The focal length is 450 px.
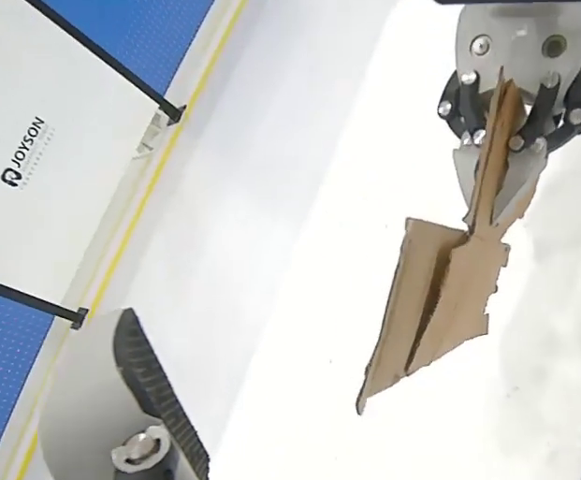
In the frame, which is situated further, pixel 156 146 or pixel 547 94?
pixel 156 146

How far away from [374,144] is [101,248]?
269.8 cm

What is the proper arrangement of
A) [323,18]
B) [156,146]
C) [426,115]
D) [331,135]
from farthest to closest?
[156,146] → [323,18] → [331,135] → [426,115]

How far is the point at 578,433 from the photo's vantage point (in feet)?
0.967

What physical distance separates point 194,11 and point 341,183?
3.210 metres

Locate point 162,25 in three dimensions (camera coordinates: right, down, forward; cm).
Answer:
(-79.1, -133.6, 329.9)

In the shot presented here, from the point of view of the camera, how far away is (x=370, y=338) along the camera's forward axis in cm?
48.5

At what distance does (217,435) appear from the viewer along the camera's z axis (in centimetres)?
161.3

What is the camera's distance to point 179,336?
208.0 centimetres

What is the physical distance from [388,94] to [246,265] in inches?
55.55

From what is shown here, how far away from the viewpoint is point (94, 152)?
3.000 m

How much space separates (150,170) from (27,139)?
25.92 inches

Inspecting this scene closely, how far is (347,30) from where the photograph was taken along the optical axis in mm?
2370

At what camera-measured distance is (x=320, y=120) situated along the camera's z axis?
216.1 cm

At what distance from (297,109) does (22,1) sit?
157.3 centimetres

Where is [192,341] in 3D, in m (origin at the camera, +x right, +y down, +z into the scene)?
(-0.426, 0.438, 2.006)

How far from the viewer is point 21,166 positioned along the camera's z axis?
8.988ft

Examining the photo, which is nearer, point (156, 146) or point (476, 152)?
point (476, 152)

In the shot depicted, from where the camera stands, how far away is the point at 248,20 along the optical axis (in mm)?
3278

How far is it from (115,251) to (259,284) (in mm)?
1409

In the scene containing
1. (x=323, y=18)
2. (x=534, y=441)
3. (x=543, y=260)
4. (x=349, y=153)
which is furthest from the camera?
(x=323, y=18)

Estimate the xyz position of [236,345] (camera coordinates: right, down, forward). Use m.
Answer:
(-0.217, 0.415, 1.800)

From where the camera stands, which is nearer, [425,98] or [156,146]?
[425,98]
